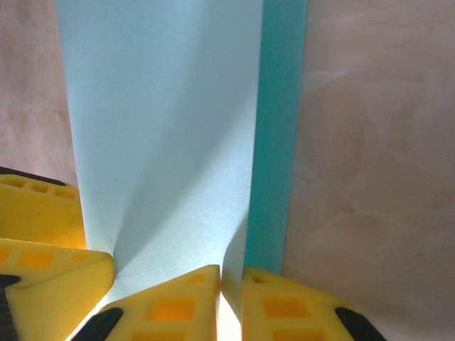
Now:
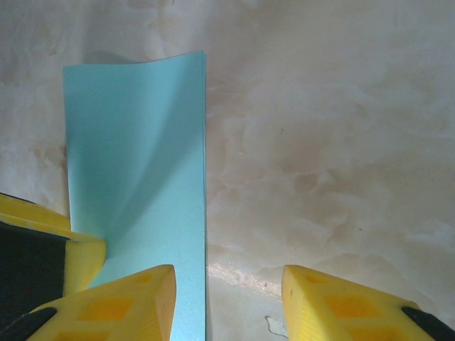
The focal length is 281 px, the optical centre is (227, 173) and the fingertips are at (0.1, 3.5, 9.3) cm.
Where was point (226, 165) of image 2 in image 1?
[361, 173]
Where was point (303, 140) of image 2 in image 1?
out of view
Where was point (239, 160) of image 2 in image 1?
[394, 167]
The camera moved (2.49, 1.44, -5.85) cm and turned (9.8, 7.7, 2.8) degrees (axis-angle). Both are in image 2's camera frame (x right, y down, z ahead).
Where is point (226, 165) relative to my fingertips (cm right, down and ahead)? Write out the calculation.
In image 1: (361, 173)
Lens distortion: small
Without the rotation = (361, 173) rotated by (-9.8, -7.7, -2.8) degrees = (319, 215)
Disparity in x = 319 - 226 = 93 px
Pixels from centre = 319 - 227 = 92 px
Depth = (focal length · move right - pixels from centre · move ahead) / disparity = (281 · 2.49 - 92 · (-5.85)) / 93 = (699.69 - (-538.2)) / 93 = 1237.89 / 93 = 13.3 cm
Right of the camera = (x - centre x) · depth / focal length = (226 - 227) · 13.3 / 281 = 0.0 cm
Down from the camera = (y - centre y) · depth / focal length = (165 - 173) · 13.3 / 281 = -0.4 cm
From the fingertips = (right, down, depth) - fingertips = (0.0, -0.4, 13.3) - (0.1, 3.5, 9.3) = (-0.1, -3.9, 4.0) cm
Is that point where the fingertips would close? no
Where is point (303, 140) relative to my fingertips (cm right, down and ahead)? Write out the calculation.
In image 1: out of view, so can't triangulate
Depth by eye ≈ 11.3 cm
Right of the camera = (x - centre x) · depth / focal length = (303 - 227) · 11.3 / 281 = 3.1 cm
Down from the camera = (y - centre y) · depth / focal length = (140 - 173) · 11.3 / 281 = -1.3 cm
From the fingertips = (right, down, depth) - fingertips = (3.1, -1.3, 11.3) - (0.1, 3.5, 9.3) = (3.0, -4.8, 2.0) cm
Is that point where the fingertips would close? no
